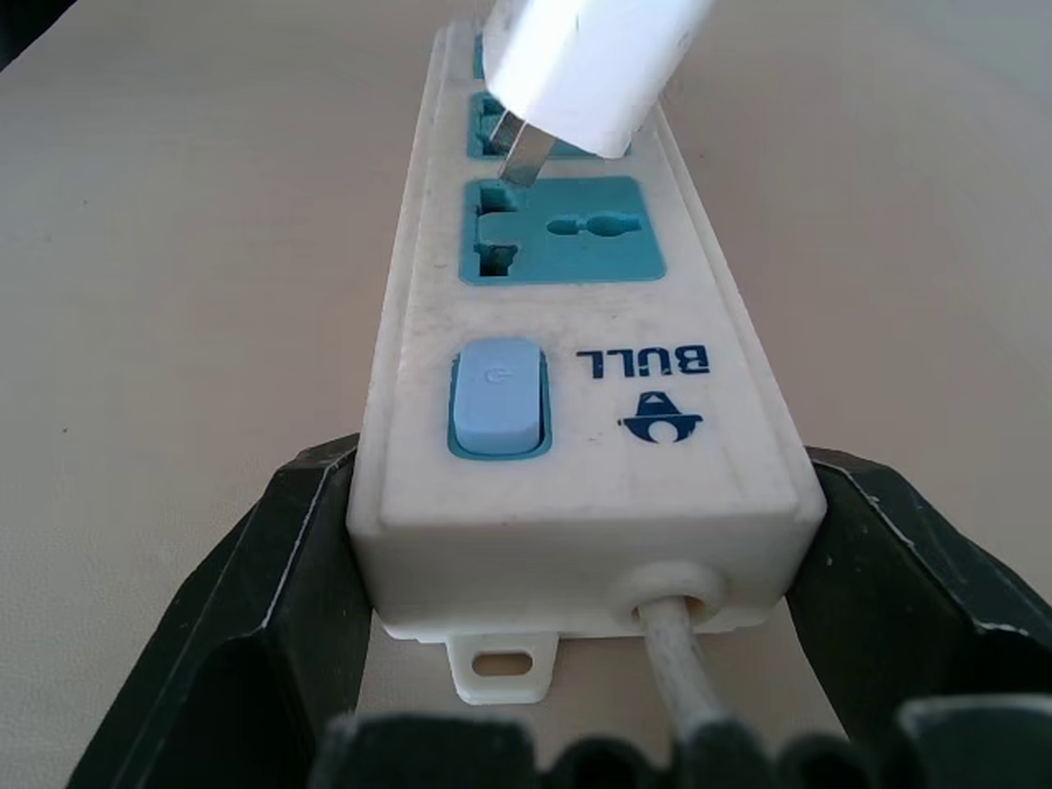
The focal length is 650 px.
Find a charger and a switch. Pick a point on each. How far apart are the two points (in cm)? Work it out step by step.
Charger: at (592, 56), depth ~ 8.7 cm
Switch: at (497, 396), depth ~ 8.0 cm
Difference in the image plane ~ 4.8 cm
Depth difference = 8.7 - 8.0 = 0.7 cm
Total distance = sqrt(difference in the image plane**2 + depth difference**2) = sqrt(4.8**2 + 0.7**2) = 4.9 cm
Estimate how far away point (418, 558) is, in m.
0.07
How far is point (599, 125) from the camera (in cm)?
9.7
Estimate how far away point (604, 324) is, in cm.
9.3
